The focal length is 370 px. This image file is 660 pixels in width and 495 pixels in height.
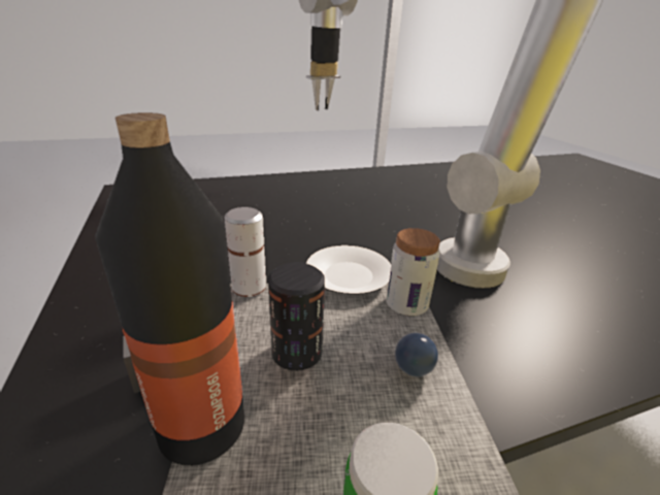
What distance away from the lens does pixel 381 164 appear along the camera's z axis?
7.391 feet

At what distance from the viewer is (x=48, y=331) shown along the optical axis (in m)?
0.506

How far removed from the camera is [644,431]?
1.227m

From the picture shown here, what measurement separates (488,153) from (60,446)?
0.634 m

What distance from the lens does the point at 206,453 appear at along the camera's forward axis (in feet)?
1.156

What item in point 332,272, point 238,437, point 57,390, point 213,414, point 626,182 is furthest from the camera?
point 626,182

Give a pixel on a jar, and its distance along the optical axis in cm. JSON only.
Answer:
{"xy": [413, 271], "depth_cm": 51.8}

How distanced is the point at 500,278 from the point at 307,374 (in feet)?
1.238

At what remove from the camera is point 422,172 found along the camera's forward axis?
1.183 meters

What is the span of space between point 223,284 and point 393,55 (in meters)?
2.012

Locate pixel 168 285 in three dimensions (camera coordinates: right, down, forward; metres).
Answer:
(-0.111, 0.026, 0.257)

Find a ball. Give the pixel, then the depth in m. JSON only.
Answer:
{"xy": [416, 355], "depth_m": 0.434}

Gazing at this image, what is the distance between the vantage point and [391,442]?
276 millimetres

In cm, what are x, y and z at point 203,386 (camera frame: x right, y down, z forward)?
(-10.6, 11.6, 31.3)

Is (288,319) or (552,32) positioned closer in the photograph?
(288,319)

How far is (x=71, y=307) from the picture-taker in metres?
0.550

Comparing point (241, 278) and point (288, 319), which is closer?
point (288, 319)

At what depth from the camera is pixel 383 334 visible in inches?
20.67

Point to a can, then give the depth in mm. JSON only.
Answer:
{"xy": [296, 315], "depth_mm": 414}

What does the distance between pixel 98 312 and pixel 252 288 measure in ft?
0.725
